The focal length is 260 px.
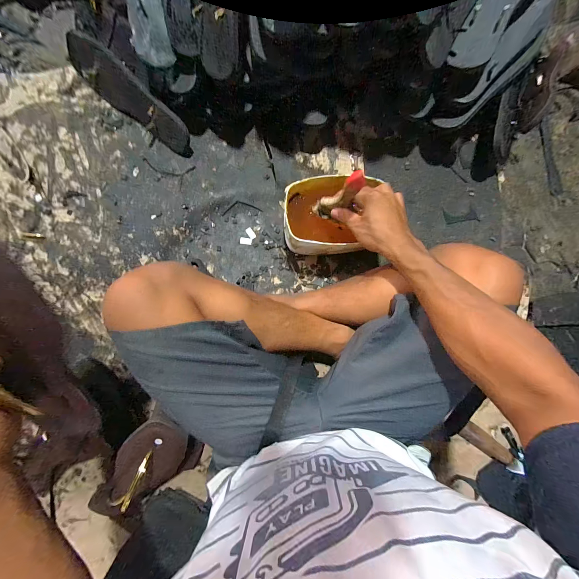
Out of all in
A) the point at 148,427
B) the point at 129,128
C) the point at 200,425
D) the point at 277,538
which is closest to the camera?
the point at 277,538

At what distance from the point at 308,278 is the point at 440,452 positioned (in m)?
0.492

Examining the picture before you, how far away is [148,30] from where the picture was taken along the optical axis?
1.373ft

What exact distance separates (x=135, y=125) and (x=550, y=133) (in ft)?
3.009

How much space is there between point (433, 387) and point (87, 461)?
2.172ft

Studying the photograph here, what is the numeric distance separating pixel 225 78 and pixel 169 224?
288 mm

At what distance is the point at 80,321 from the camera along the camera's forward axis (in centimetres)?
51.8

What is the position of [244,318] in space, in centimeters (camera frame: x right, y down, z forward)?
(-6.6, 4.2, 38.3)

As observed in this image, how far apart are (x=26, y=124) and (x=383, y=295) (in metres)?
0.775

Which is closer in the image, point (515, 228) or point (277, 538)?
point (277, 538)

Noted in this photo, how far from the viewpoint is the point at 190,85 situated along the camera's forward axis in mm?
482

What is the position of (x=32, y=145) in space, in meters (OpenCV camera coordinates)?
(-0.523, -0.293, 0.532)

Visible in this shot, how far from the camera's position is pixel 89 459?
0.528 meters

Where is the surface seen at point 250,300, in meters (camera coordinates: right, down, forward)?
(-0.060, 0.016, 0.403)

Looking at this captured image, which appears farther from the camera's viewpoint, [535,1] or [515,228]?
[515,228]

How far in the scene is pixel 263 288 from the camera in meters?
0.562

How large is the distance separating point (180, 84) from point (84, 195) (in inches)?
11.55

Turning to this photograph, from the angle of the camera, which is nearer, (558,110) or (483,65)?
(483,65)

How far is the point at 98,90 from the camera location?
0.528 metres

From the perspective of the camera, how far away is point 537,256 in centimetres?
60.8

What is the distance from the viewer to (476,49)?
426 millimetres

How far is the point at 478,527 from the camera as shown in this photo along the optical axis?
181 millimetres

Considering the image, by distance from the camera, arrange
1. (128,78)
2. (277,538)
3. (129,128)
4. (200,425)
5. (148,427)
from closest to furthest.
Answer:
(277,538), (200,425), (148,427), (128,78), (129,128)
